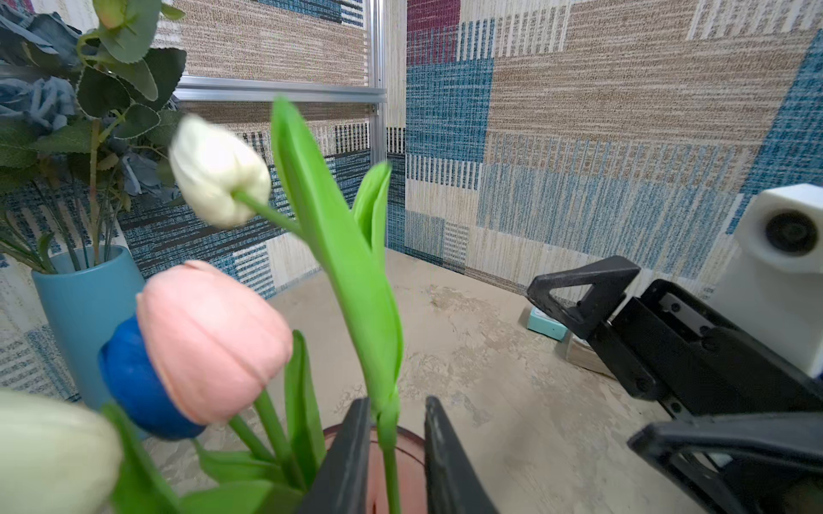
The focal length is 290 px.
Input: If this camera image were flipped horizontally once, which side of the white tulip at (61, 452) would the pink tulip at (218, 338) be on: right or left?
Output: left
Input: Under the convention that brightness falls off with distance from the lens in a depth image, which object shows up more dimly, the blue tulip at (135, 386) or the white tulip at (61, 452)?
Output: the blue tulip
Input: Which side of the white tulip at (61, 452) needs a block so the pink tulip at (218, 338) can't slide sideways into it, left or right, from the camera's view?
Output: right
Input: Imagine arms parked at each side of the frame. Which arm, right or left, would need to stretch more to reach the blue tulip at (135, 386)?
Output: right
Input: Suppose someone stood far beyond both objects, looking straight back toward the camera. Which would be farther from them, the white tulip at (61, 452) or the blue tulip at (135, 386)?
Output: the white tulip
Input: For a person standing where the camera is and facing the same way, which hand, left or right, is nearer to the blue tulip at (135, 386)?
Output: left
